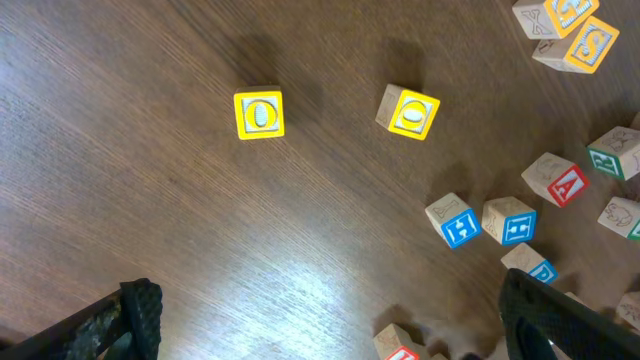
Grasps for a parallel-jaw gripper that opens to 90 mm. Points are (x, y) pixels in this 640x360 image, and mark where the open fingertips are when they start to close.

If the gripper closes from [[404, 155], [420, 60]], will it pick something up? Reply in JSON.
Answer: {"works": true}

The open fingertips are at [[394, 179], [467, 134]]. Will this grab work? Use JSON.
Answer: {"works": false, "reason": "misses"}

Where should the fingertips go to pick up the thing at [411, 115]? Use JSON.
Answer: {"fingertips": [[362, 132], [439, 83]]}

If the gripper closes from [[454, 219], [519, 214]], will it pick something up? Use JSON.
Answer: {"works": false, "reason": "blocked"}

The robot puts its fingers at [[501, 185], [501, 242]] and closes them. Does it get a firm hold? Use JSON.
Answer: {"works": true}

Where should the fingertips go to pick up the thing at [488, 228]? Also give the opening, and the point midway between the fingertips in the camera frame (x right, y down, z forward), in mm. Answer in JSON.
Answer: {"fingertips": [[478, 247], [496, 184]], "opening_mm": 67, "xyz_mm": [155, 34, 301]}

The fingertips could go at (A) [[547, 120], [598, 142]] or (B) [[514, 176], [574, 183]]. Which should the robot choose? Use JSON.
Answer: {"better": "B", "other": "misses"}

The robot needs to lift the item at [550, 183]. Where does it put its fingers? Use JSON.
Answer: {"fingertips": [[529, 209], [578, 150]]}

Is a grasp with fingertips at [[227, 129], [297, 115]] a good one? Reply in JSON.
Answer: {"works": true}

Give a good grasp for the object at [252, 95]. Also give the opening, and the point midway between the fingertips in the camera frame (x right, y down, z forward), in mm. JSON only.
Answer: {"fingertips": [[223, 110], [297, 106]], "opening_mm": 52, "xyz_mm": [-43, -51, 231]}

